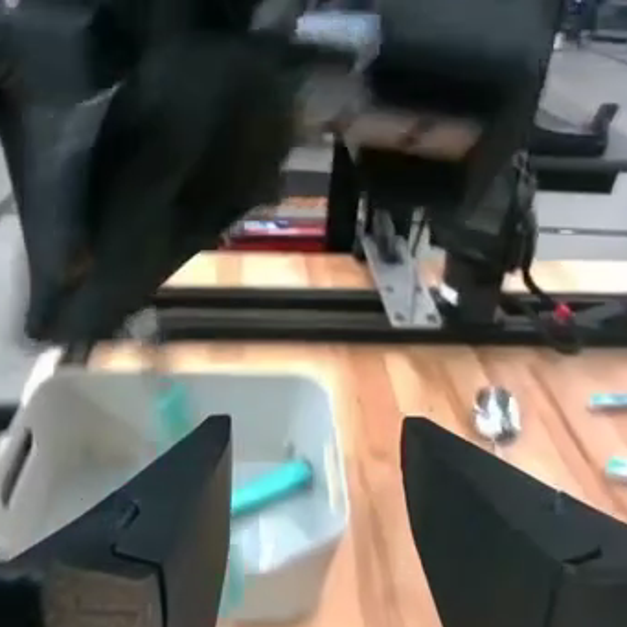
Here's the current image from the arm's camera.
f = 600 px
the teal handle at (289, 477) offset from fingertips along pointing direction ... 24.1 centimeters.
